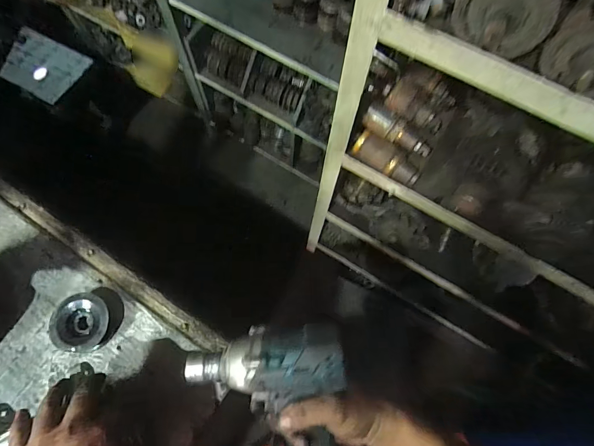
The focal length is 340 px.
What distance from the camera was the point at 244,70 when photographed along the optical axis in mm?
1123

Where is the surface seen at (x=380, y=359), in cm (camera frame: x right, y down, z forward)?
(36.0, 58.6, 149.2)

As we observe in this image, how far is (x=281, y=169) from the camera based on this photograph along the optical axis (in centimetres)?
146.9

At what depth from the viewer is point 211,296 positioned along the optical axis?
1.644 meters

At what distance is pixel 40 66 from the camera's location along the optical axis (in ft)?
3.702

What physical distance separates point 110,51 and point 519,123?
150.9 centimetres

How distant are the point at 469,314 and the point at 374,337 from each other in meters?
0.413

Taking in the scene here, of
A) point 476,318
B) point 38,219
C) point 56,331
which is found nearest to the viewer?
point 56,331

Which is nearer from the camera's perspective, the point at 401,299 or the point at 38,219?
the point at 38,219

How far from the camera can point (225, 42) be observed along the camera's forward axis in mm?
1107

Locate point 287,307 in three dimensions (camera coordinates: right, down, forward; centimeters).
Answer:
(-4.4, 37.2, 151.2)

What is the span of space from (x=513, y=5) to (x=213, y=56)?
39.89 inches

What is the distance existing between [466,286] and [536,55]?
0.779 meters

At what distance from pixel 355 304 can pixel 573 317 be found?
0.762 meters

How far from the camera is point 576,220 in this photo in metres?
0.591

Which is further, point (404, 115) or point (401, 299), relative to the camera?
point (401, 299)

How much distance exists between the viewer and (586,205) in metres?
0.570

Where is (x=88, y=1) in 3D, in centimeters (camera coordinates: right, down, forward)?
(-78.8, -83.6, 127.8)

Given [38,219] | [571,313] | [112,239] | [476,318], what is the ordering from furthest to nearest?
[112,239] > [476,318] > [571,313] > [38,219]

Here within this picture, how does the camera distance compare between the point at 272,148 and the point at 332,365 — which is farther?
the point at 272,148

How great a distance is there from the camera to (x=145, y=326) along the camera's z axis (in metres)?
0.497

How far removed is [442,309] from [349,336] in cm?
41.0

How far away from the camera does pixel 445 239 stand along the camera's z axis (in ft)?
3.082
